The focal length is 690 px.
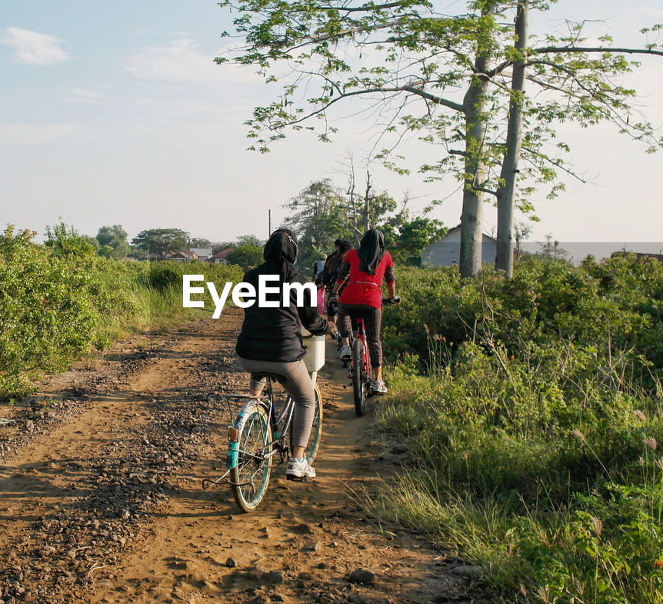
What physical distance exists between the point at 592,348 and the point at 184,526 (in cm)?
406

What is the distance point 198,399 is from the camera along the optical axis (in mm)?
9312

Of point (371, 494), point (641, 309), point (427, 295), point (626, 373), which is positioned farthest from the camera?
point (427, 295)

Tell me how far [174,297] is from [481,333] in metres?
15.3

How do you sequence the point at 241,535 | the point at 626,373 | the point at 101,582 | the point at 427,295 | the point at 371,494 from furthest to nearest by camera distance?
the point at 427,295
the point at 626,373
the point at 371,494
the point at 241,535
the point at 101,582

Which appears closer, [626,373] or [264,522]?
[264,522]

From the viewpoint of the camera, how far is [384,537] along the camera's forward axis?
4.94 metres

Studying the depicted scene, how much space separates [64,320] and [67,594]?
744cm

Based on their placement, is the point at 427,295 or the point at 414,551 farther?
the point at 427,295

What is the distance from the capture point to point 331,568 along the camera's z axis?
4.41 metres

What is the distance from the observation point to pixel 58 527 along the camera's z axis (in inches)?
192

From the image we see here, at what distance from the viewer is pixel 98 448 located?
687 centimetres

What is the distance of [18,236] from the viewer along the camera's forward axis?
397 inches

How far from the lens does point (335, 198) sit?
51150 millimetres

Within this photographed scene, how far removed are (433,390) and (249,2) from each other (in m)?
12.0

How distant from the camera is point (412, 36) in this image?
1560 centimetres

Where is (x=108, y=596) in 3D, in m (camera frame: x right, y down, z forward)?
(-1.28, 1.69, 3.95)

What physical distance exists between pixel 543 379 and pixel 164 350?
9014 mm

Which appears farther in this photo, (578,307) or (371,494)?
(578,307)

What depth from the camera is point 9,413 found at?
8154 millimetres

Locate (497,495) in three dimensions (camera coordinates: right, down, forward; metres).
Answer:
(1.31, 1.53, 5.58)

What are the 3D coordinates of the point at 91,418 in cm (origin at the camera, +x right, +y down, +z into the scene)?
(-285, 138, 813)

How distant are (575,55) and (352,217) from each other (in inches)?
793
